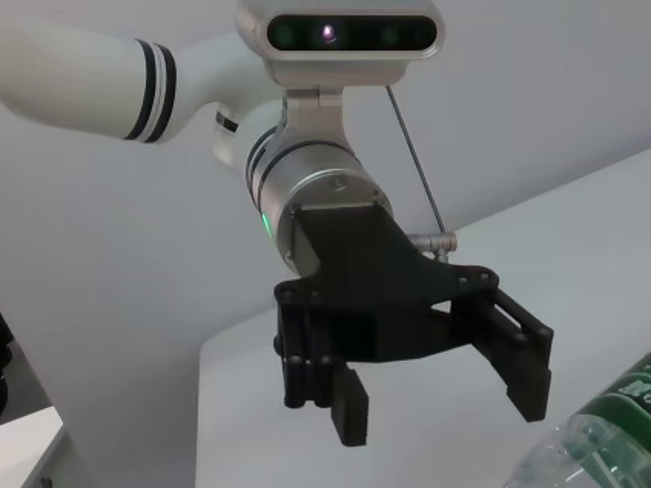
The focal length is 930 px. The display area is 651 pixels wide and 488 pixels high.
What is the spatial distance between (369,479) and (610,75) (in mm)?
506

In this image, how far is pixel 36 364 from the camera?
84.3cm

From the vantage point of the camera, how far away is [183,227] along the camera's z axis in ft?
2.73

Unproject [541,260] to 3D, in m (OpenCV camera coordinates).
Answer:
(0.168, 0.013, 0.717)

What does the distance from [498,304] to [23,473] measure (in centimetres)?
108.8

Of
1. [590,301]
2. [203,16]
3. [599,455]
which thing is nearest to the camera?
[599,455]

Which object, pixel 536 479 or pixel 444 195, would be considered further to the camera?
pixel 444 195

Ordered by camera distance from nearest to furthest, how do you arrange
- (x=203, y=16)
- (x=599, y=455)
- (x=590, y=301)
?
1. (x=599, y=455)
2. (x=590, y=301)
3. (x=203, y=16)

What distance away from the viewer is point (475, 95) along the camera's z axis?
84.9 cm

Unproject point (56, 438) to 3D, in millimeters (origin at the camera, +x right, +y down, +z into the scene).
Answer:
(-391, 283, 1383)

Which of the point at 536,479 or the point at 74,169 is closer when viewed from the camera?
the point at 536,479

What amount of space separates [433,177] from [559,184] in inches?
4.90

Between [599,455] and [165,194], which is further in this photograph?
[165,194]

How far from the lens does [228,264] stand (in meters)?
0.85

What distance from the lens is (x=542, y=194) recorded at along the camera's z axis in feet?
2.90

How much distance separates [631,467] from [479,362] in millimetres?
237

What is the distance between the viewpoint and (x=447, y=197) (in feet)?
2.86

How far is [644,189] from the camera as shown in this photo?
0.78 metres

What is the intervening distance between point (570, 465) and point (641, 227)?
0.38 meters

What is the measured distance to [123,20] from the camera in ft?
2.58

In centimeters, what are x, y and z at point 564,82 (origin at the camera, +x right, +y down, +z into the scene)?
(22.1, -15.0, 85.4)

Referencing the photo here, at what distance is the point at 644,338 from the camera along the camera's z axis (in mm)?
546

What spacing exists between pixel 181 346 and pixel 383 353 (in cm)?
53.6
